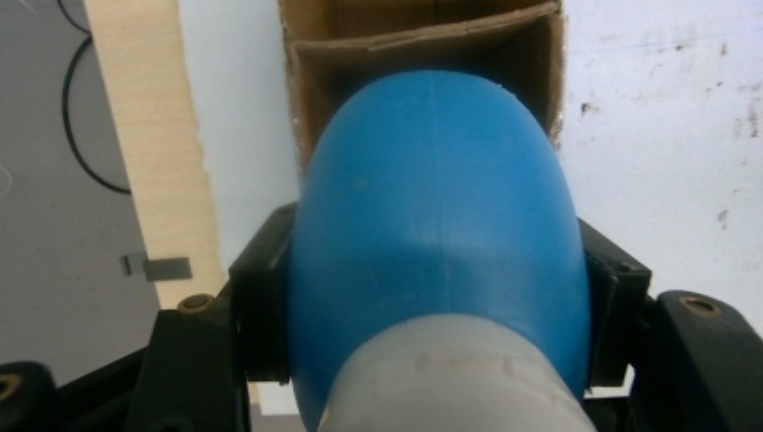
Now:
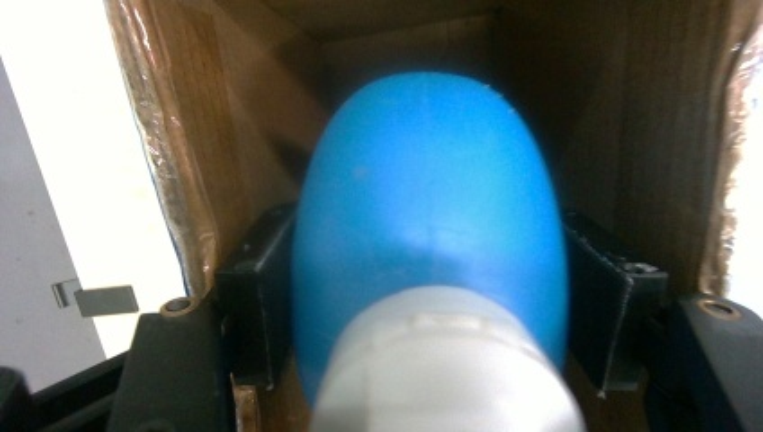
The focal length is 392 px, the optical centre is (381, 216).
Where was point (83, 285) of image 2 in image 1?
[149, 256]
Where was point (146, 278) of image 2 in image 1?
[200, 251]
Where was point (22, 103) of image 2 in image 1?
[116, 114]
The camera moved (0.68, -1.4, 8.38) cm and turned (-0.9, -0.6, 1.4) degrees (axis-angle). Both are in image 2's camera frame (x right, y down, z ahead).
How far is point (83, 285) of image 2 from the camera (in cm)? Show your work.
Match in image 1: (149, 256)
Lens distortion: small
Without the rotation = (149, 256) rotated by (0.9, 0.6, -1.4) degrees = (156, 255)
Shift in x = 156 - 83 = 73 px
Pixels from centre = 156 - 381 = -225 px
Depth = (focal length * move right - pixels from centre * move ahead) / shift = (392 * 0.68 - (-225) * 8.38) / 73 = (266.56 - (-1885.5)) / 73 = 2152.06 / 73 = 29.5 cm
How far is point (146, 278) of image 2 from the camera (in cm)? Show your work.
Match in image 1: (200, 251)
Lens distortion: small
Without the rotation = (200, 251) rotated by (0.9, 0.6, -1.4) degrees = (206, 249)
Shift in x = 206 - 146 = 60 px
Pixels from centre = 206 - 381 = -175 px
Depth = (focal length * move right - pixels from centre * move ahead) / shift = (392 * 0.68 - (-175) * 8.38) / 60 = (266.56 - (-1466.5)) / 60 = 1733.06 / 60 = 28.9 cm
